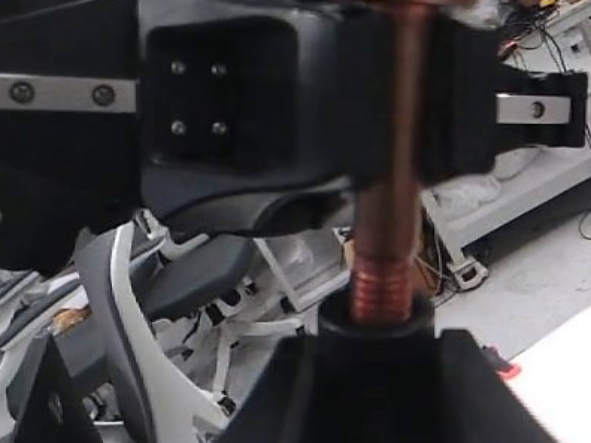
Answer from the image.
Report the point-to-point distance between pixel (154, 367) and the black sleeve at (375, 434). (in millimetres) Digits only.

1085

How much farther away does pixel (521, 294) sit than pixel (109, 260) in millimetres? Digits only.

1239

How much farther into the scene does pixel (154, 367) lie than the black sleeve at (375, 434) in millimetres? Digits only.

1046

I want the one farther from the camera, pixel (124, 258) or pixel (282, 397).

pixel (124, 258)

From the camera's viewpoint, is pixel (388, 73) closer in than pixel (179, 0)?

Yes

